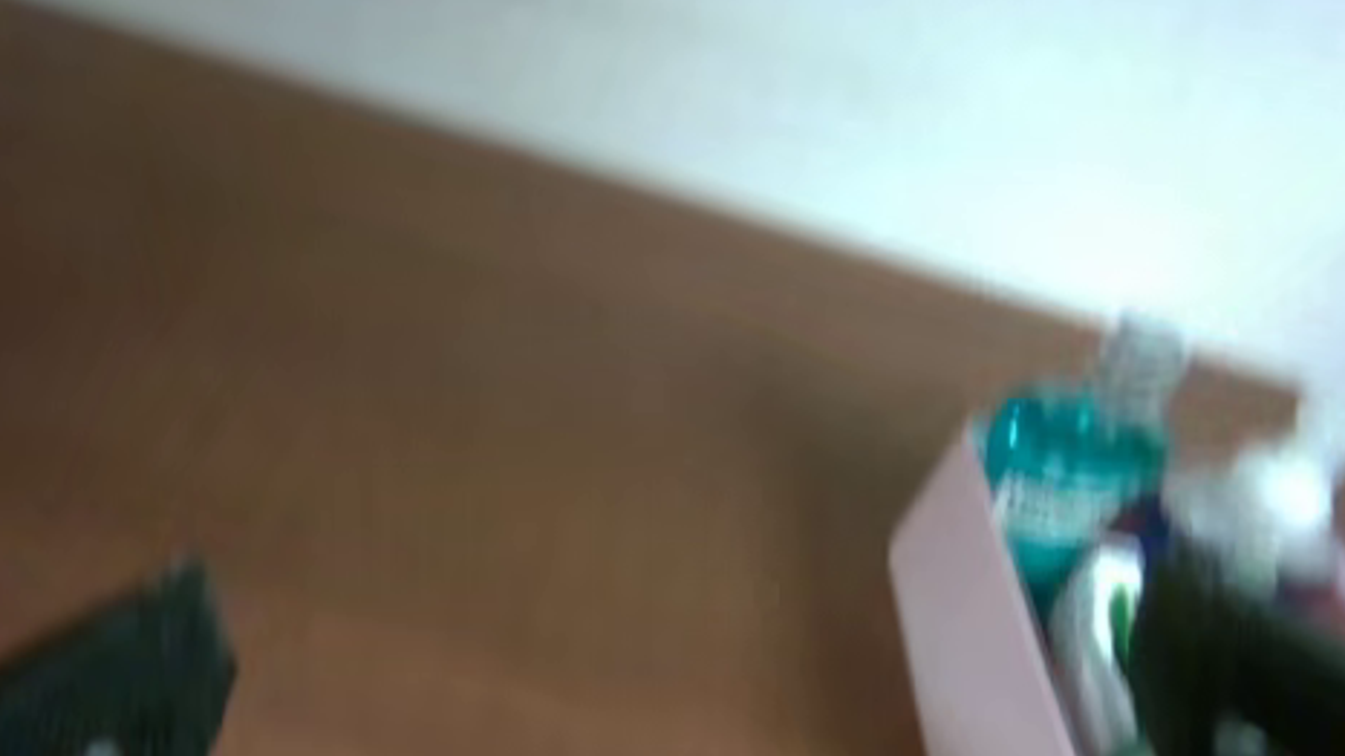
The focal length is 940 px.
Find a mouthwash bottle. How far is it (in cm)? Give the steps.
Location: (1078, 442)
Edges: (1014, 395), (1136, 497)
Apparent size = √((1136 - 1014)² + (497 - 395)²) = 159 px
Physical size ≈ 6.9 cm
Distance from the camera = focal length × physical size / apparent size = 940 × 6.9 / 159 = 40.8 cm
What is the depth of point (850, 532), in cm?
49.1
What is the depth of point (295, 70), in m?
0.710
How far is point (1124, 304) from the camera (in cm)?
75.4
